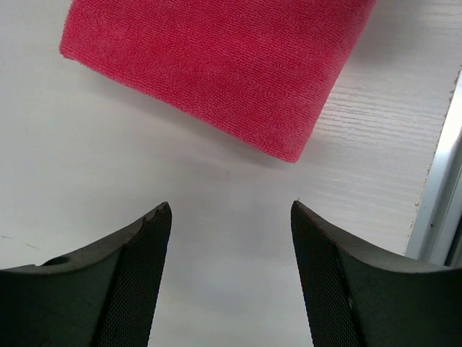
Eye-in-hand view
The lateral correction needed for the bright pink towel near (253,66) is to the right.
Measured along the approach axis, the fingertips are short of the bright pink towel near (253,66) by 6 cm.
